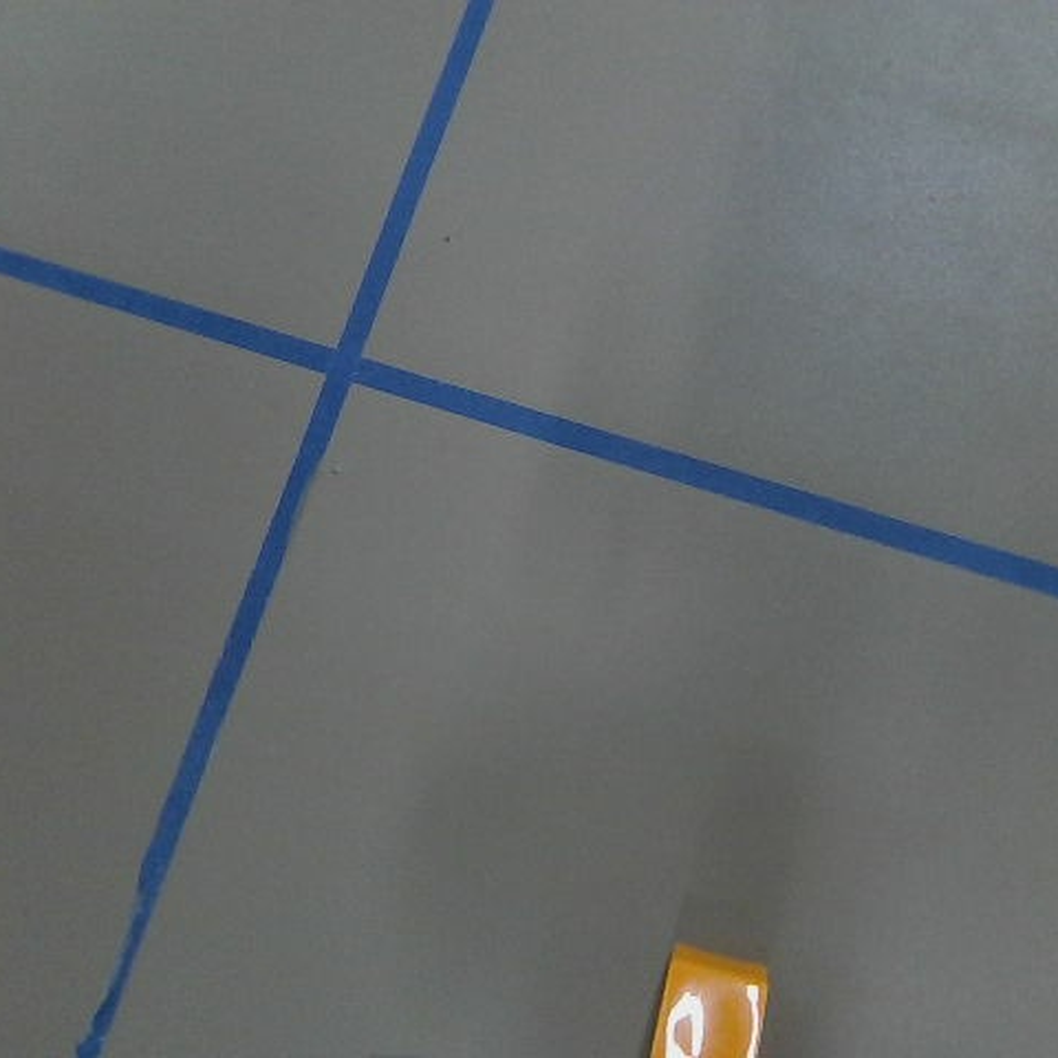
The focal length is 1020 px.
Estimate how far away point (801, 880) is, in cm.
33.9
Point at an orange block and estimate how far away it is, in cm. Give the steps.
Pixel: (715, 992)
Edge pixels: (661, 1000), (760, 1019)
Size in pixels = sqrt((760 - 661)^2 + (1019 - 1000)^2) = 101 px
True size: about 3.1 cm
Depth = focal length * true size / size in pixels = 1020 * 3.1 / 101 = 31.3 cm
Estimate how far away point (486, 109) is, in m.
0.39
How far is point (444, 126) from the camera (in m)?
0.39
